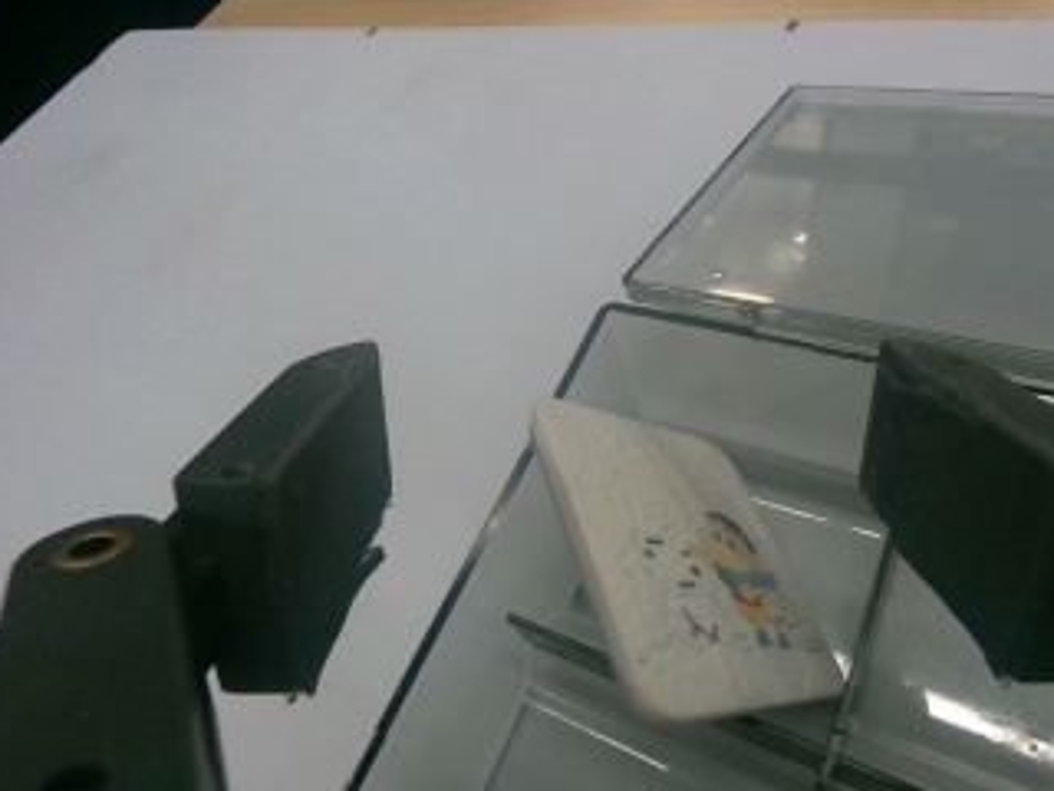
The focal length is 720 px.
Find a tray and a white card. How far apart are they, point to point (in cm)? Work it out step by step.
Tray: pixel (670, 397), depth: about 15.9 cm
White card: pixel (676, 558), depth: about 11.8 cm
Gap in the image plane: about 2.7 cm
Depth gap = 15.9 - 11.8 = 4.1 cm
Straight-line distance = sqrt(gap in the image plane^2 + depth gap^2) = sqrt(2.7^2 + 4.1^2) = 4.9 cm
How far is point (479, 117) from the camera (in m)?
0.276
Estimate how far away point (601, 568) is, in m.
0.107
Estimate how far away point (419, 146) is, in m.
0.276
